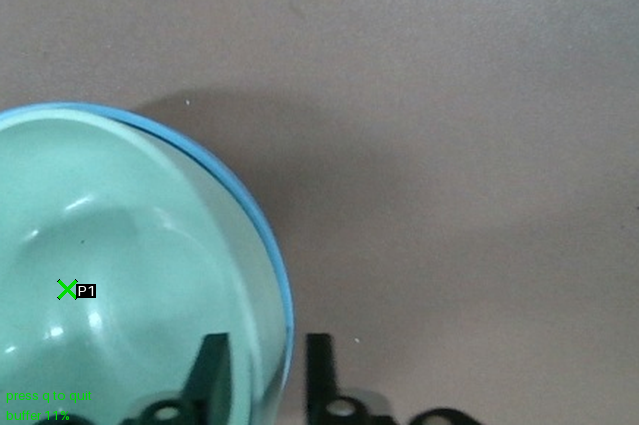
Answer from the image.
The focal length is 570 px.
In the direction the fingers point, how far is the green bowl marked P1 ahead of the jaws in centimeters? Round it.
Approximately 4 cm
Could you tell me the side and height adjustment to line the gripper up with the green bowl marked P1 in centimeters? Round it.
Left 7 cm / up 1 cm
